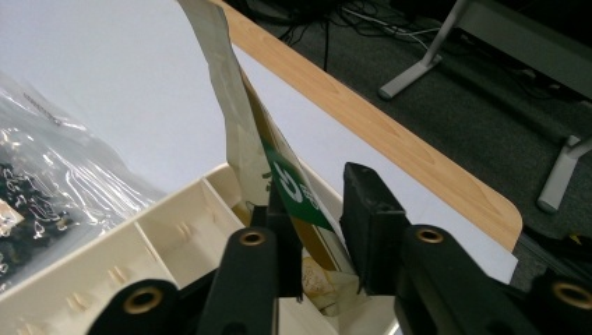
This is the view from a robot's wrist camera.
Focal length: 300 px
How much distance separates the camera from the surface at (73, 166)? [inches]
9.7

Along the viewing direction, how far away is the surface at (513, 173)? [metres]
1.296

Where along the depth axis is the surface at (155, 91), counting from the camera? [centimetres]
31.5

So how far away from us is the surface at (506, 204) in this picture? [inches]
13.0

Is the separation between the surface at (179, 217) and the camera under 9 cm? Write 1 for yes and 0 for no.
0

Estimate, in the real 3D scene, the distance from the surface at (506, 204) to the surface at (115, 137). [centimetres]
40.5

